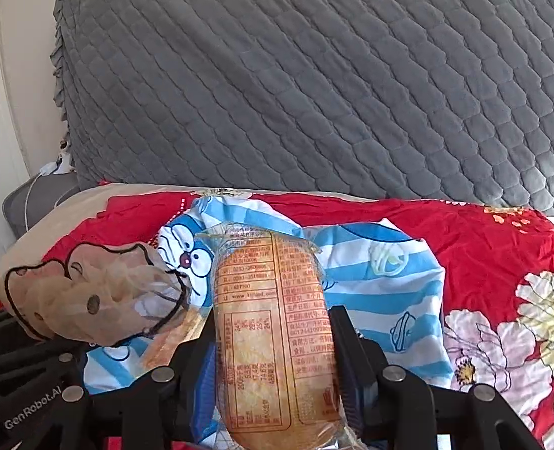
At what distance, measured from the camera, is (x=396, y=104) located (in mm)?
468

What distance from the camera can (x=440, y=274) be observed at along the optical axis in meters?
0.265

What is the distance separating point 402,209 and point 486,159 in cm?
22.0

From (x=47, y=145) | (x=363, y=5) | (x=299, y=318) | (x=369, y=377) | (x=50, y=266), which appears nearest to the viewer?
(x=369, y=377)

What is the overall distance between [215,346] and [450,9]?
0.578m

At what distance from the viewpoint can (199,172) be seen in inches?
24.46

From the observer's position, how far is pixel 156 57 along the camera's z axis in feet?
1.753

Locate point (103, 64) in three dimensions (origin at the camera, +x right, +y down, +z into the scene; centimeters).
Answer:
(-39.9, -37.4, 56.1)

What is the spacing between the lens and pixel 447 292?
29.5 centimetres

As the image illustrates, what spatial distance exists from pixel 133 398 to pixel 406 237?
10.34 inches

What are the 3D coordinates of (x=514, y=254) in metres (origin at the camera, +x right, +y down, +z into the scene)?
(0.302, 0.035, 0.307)

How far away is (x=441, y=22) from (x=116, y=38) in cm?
65.3

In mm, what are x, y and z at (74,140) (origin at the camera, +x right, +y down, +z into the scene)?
(-548, -235, 685)

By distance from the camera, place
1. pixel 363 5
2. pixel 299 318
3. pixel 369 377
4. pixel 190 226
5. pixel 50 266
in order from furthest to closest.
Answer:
pixel 363 5 → pixel 190 226 → pixel 50 266 → pixel 299 318 → pixel 369 377

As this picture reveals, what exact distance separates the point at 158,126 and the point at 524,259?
27.08 inches

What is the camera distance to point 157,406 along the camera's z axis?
6.3 centimetres

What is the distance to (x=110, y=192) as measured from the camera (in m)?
0.611

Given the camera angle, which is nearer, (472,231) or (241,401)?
(241,401)

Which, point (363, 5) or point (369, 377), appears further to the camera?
point (363, 5)

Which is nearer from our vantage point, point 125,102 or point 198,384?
point 198,384

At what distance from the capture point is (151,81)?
22.04 inches

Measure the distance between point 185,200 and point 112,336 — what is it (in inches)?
16.54

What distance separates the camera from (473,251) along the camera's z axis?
330 mm
